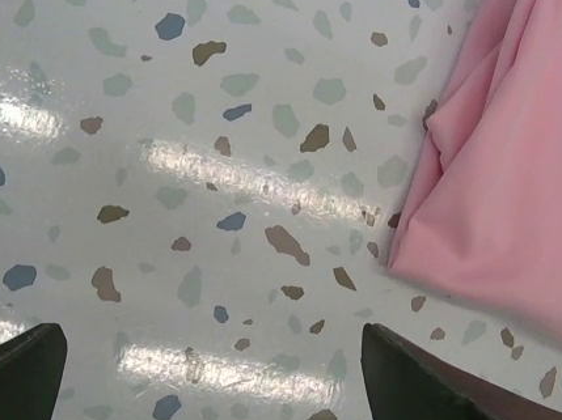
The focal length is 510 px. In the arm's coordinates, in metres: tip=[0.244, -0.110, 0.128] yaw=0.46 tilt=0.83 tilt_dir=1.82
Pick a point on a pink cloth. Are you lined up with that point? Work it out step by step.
Pink cloth: pixel (525, 220)
Going straight down, the gripper lands at: (167, 289)
Offset right in the image ~ 0.196 m
Offset up in the image ~ 0.038 m
Image right, in the arm's axes = (cos(yaw), sin(yaw)) = (cos(0.46), sin(0.46)) = (0.896, 0.444)
Image up, in the arm's axes = (-sin(yaw), cos(yaw)) = (-0.444, 0.896)
Move = offset right * image right + offset up * image up = 0.196 * (0.896, 0.444) + 0.038 * (-0.444, 0.896) = (0.159, 0.121) m
New position = tip + move = (0.244, -0.110) + (0.159, 0.121) = (0.403, 0.011) m
Length of the move = sqrt(0.159**2 + 0.121**2) = 0.200 m
Lined up (within 0.02 m)? 0.200 >= 0.02, so no
